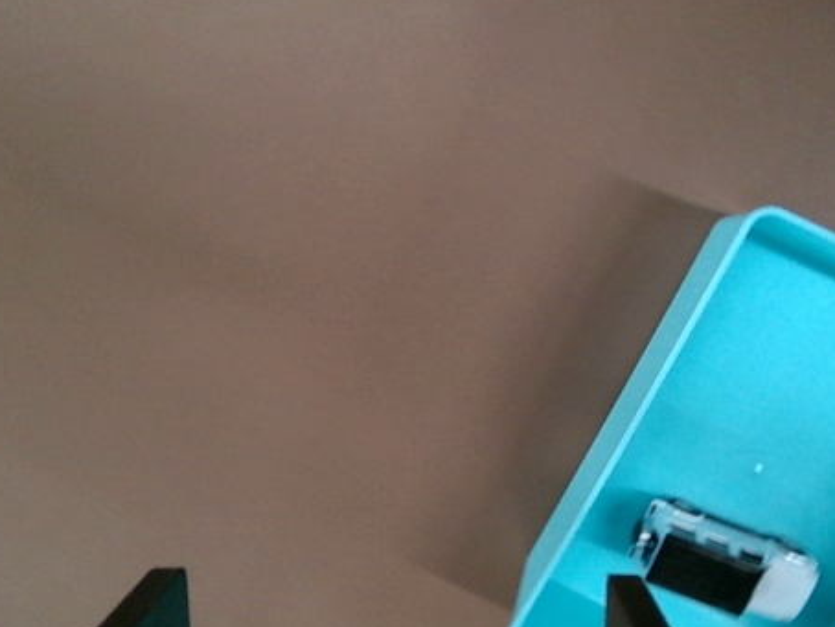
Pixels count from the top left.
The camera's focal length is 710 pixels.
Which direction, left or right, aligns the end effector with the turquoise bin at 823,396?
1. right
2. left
1. right
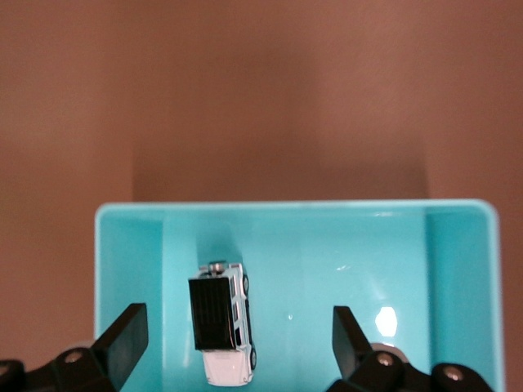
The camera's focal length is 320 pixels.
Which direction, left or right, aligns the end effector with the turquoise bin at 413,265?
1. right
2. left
1. right
